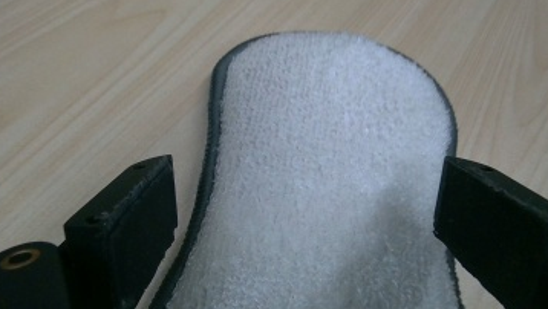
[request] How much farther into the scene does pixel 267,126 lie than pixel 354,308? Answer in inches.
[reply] About 1.1 inches further away.
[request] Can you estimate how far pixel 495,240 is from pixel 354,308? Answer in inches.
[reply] Around 1.6 inches, point to point.
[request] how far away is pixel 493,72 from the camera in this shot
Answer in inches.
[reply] 6.5 inches or so.
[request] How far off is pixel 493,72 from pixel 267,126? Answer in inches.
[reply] Somewhere around 5.0 inches.
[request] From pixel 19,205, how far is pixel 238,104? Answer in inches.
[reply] Approximately 3.3 inches.
